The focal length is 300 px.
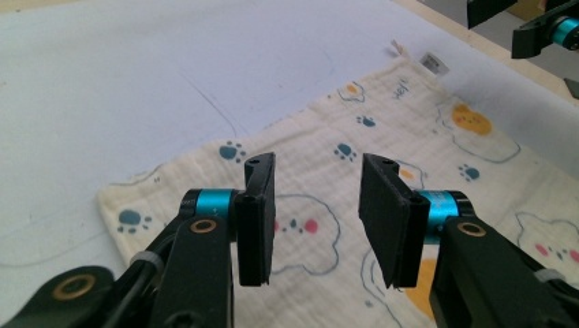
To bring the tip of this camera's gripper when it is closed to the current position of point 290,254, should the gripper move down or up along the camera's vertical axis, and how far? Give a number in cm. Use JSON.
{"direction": "down", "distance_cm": 4.2}

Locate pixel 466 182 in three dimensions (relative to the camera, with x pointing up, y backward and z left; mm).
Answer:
(-14, -221, -133)

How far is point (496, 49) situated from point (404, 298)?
39.2 cm

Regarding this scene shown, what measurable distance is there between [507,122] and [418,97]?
3.55 inches

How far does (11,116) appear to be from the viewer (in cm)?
18.1

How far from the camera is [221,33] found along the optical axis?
0.281 m

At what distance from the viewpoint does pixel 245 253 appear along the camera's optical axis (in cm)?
7.5

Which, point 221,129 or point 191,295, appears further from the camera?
point 221,129

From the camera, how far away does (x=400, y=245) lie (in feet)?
0.232

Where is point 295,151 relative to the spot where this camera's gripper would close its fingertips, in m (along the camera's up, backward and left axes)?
(0.016, -0.094, 0.005)

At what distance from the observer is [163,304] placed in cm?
4.9

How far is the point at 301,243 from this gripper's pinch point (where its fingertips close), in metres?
0.065

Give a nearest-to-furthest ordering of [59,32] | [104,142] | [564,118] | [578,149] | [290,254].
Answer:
1. [290,254]
2. [104,142]
3. [59,32]
4. [578,149]
5. [564,118]

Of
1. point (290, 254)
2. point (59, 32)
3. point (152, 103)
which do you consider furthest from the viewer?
point (59, 32)

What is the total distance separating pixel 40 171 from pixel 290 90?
6.91 inches

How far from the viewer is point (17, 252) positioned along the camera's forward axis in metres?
0.137

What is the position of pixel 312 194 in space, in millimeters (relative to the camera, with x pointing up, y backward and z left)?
(-19, -188, -14)

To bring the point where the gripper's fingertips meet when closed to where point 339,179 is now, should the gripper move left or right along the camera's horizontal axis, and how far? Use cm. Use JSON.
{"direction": "right", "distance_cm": 2.4}

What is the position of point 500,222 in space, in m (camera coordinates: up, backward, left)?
(-0.040, -0.203, -0.146)

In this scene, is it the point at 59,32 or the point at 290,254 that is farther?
the point at 59,32

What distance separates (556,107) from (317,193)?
0.308m

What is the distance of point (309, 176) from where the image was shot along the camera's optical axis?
19.6 cm

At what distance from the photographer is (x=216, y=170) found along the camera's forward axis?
7.31 inches

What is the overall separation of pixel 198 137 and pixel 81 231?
85 millimetres

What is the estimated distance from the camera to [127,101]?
0.207 m

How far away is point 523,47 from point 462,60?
0.164m

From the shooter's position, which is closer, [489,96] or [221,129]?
[221,129]
